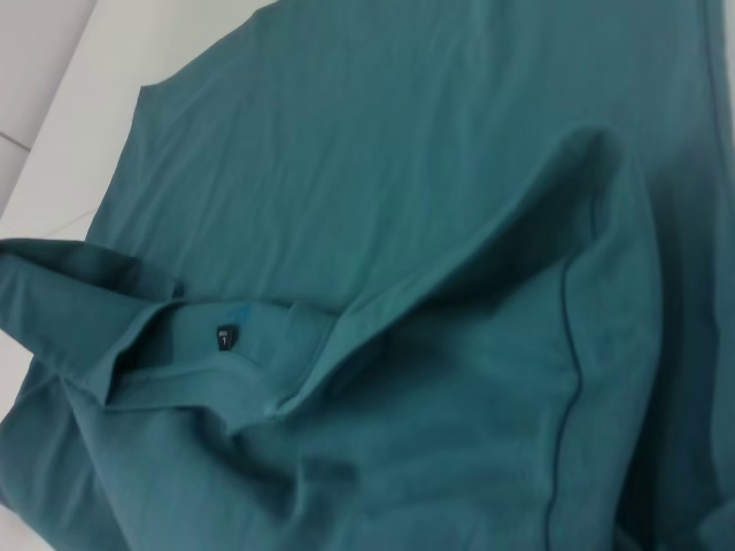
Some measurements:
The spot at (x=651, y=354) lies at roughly 0.224 m from the camera.
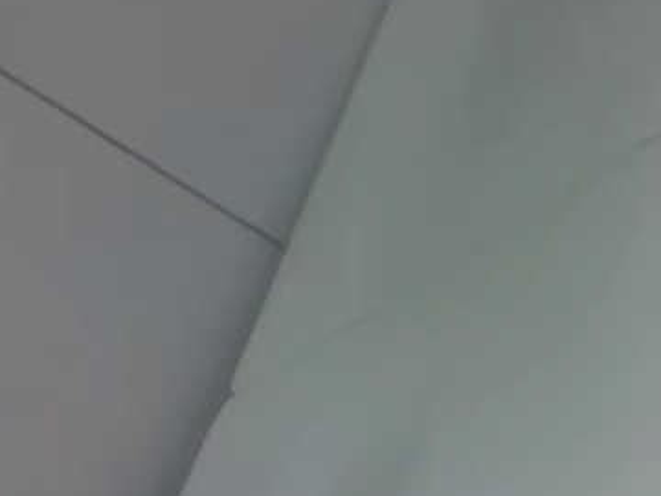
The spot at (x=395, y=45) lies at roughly 1.157 m from the camera.
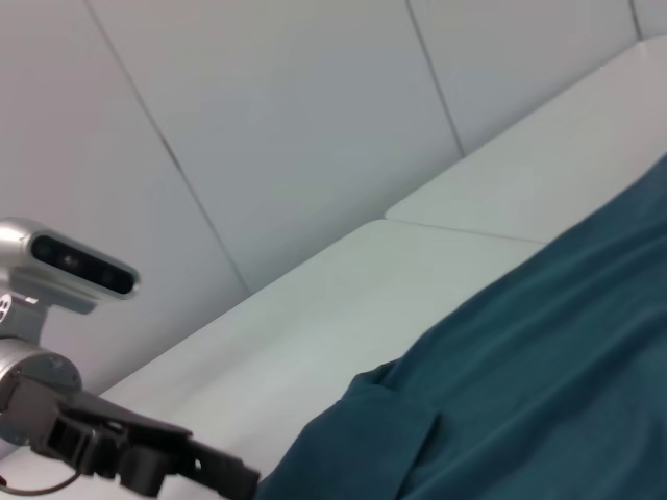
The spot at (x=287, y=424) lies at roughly 0.528 m from the camera.
